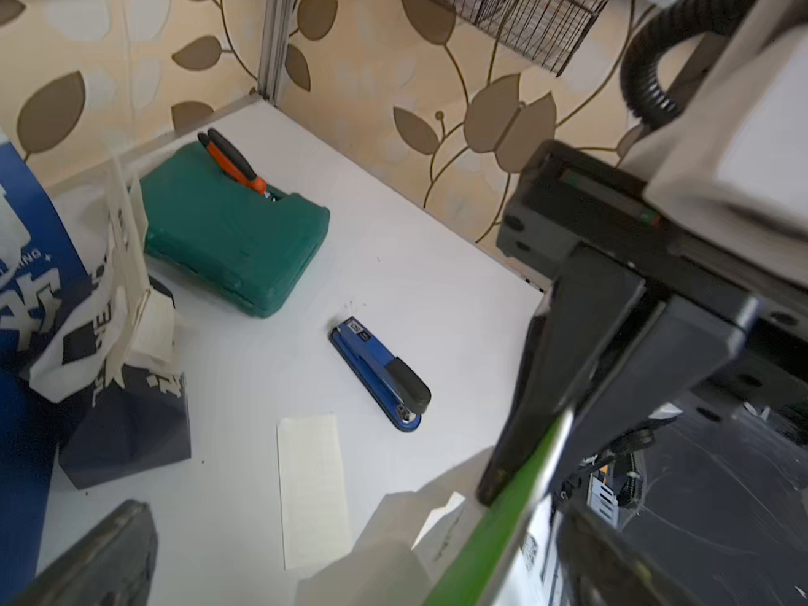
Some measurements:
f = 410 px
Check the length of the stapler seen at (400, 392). around 147 millimeters
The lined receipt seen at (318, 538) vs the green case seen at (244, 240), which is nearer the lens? Going with the lined receipt.
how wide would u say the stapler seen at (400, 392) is Looks like 57 millimeters.
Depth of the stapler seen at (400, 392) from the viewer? Its depth is about 493 millimeters.
